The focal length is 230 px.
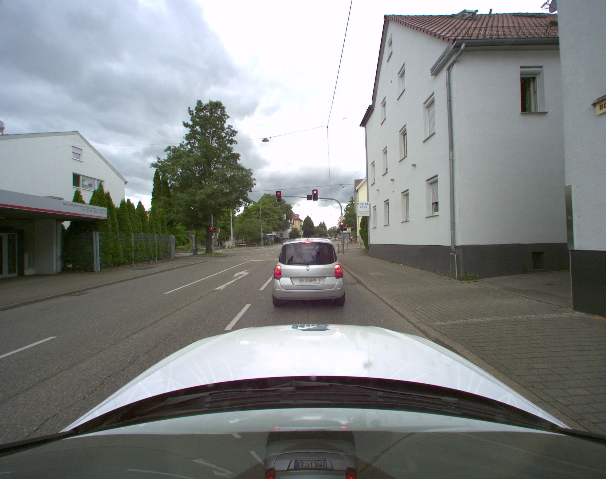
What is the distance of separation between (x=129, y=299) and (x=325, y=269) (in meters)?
5.84

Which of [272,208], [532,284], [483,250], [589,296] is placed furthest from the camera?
[272,208]

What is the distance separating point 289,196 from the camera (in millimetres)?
21850

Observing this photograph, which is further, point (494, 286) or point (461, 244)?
point (461, 244)

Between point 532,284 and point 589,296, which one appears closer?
point 589,296

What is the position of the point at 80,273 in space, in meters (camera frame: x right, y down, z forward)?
(-11.91, 1.82, 11.90)

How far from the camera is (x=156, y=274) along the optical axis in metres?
11.7

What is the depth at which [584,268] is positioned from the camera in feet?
12.5

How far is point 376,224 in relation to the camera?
14.7 m

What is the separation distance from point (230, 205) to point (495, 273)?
85.9 ft

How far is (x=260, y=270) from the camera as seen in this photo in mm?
11347

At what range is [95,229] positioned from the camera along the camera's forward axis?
12.4 meters

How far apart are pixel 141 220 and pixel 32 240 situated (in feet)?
16.5

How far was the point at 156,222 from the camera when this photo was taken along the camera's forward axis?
57.2ft

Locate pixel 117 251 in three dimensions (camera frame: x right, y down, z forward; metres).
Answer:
(-11.07, 0.74, 13.25)

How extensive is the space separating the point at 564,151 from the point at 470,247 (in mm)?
3446

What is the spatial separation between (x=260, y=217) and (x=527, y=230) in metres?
58.1

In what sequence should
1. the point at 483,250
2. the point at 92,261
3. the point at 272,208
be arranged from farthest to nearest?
the point at 272,208, the point at 92,261, the point at 483,250

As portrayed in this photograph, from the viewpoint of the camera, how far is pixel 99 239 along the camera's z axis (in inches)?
486

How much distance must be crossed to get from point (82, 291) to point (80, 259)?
5673mm

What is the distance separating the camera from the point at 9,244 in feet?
36.0

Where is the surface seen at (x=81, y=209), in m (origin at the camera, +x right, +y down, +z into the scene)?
(-10.69, -1.32, 10.73)

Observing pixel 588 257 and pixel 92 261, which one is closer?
pixel 588 257
